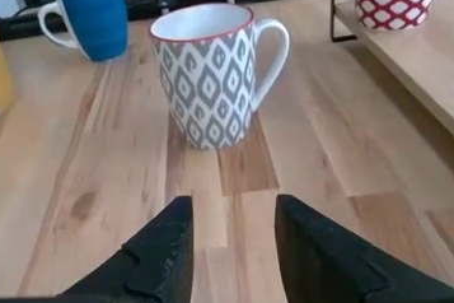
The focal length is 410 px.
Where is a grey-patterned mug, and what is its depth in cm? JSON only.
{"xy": [206, 70], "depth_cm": 30.8}
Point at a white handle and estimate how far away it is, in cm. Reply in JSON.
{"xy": [265, 24], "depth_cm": 33.2}
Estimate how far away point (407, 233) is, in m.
0.260
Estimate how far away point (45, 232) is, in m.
0.307
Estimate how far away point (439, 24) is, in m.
0.402
